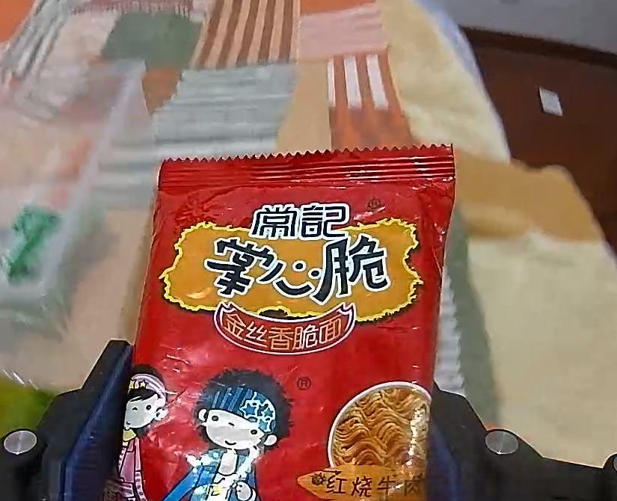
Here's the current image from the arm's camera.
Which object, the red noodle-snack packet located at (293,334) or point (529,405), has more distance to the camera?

point (529,405)

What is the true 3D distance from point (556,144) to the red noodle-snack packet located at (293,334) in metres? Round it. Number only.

1.43

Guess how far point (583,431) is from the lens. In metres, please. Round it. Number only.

0.17

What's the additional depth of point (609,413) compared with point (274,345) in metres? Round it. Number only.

0.08

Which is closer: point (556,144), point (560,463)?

point (560,463)

